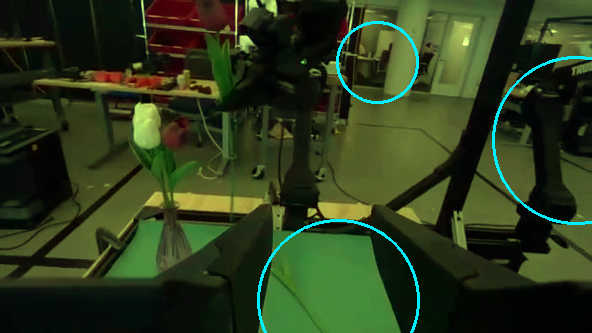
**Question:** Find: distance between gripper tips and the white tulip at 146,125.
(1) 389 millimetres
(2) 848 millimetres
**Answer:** 1

